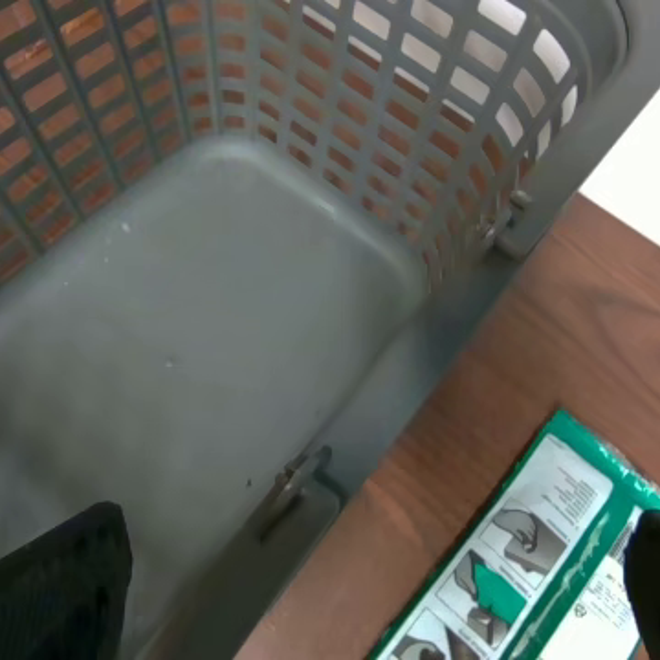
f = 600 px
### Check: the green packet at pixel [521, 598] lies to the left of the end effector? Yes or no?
no

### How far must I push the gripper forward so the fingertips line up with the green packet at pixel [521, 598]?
20.5 centimeters

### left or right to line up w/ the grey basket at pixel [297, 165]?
left

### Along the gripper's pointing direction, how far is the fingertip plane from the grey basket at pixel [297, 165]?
43.3 centimeters

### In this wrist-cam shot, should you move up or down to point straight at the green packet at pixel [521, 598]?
down

